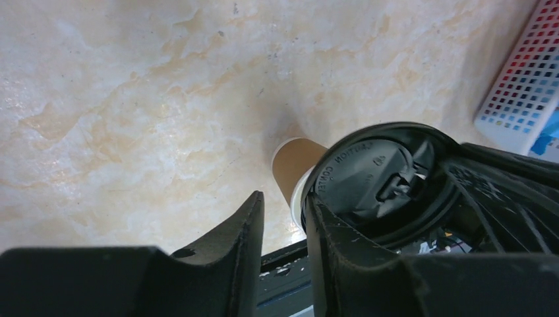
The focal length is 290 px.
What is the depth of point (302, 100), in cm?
32.7
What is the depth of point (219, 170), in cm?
32.3
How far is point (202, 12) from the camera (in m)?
0.251
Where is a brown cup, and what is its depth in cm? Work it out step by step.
Position in the image: (299, 152)
Edge pixels: (279, 187), (307, 139)
Apparent size = √((307 − 279)² + (187 − 139)²) = 56 px
Real size ≈ 6.3 cm
Depth = focal length × real size ÷ apparent size = 290 × 6.3 ÷ 56 = 32.6 cm
